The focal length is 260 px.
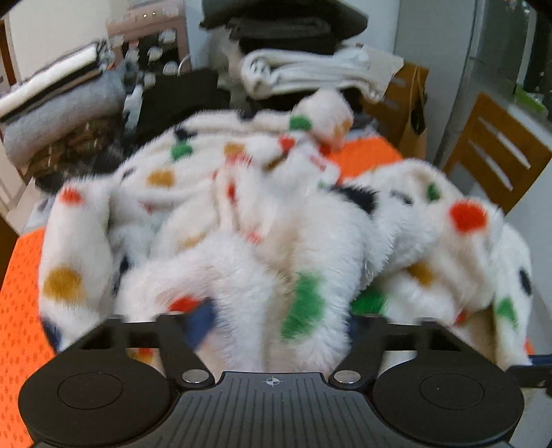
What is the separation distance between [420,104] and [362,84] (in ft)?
1.769

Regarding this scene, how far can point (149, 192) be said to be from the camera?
266 millimetres

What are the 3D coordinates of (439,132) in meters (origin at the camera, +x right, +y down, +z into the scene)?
(0.827, -0.528, 0.999)

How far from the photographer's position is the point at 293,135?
1.229 feet

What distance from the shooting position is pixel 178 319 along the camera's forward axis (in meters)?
0.093

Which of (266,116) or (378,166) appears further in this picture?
(378,166)

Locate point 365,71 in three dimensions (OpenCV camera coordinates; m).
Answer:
(0.208, -0.373, 0.457)

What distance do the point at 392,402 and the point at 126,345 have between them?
0.080 metres

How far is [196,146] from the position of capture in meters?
0.347

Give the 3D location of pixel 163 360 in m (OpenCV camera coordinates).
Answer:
(-0.032, 0.036, 0.066)

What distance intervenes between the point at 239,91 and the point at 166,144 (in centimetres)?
36.2

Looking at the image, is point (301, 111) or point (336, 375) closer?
point (336, 375)

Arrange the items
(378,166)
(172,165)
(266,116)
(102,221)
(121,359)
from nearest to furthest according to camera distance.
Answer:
(121,359) → (102,221) → (172,165) → (266,116) → (378,166)

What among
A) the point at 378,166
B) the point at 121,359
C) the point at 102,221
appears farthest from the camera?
the point at 378,166

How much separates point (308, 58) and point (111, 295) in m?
0.503

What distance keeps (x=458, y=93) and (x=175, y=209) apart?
1244mm

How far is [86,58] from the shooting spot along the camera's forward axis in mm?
271

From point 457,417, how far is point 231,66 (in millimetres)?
664

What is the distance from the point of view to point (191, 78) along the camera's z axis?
0.454m

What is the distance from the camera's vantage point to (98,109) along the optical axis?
34.0cm

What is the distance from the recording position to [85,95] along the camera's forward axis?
12.29 inches

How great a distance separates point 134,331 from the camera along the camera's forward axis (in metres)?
0.080
